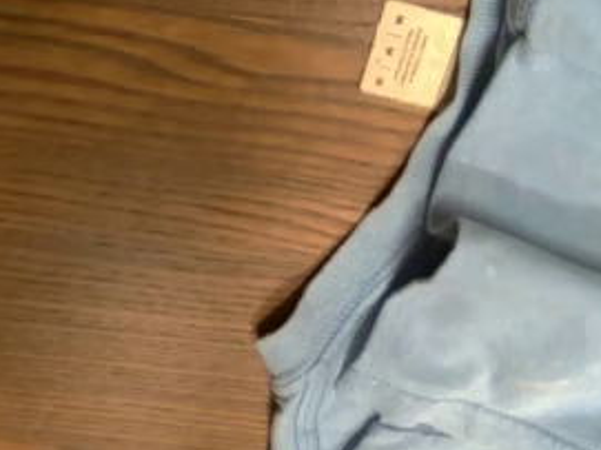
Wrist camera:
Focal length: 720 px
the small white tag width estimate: 0.023 m.
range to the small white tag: 0.202 m.
